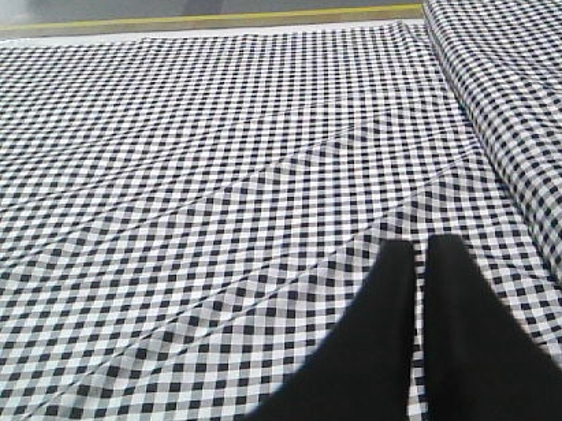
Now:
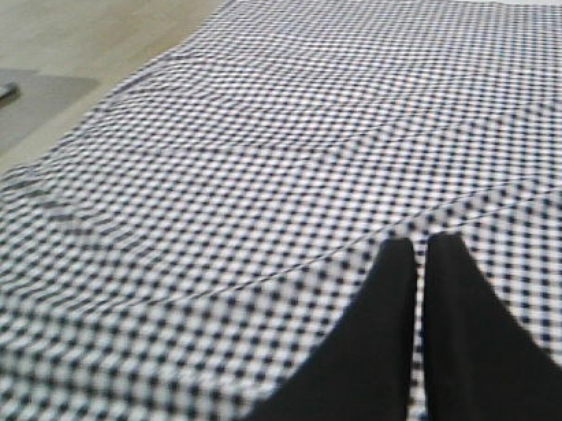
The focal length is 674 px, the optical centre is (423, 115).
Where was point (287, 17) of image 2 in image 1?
out of view
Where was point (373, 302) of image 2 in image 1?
on the gripper
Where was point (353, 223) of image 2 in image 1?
[40, 376]
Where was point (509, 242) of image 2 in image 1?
[247, 359]
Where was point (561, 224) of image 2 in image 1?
[311, 319]
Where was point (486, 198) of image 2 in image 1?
[221, 301]
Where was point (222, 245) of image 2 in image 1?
out of view
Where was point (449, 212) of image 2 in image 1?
[172, 332]
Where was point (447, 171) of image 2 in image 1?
[176, 270]
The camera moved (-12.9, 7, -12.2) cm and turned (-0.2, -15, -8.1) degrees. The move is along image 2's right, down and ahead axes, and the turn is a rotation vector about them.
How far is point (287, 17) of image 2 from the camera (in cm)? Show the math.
Match in image 1: out of view, so can't triangulate
Depth ≈ 153.6 cm
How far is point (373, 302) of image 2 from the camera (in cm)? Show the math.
Match in image 1: it moves with the camera, so can't triangulate
Depth ≈ 9.3 cm
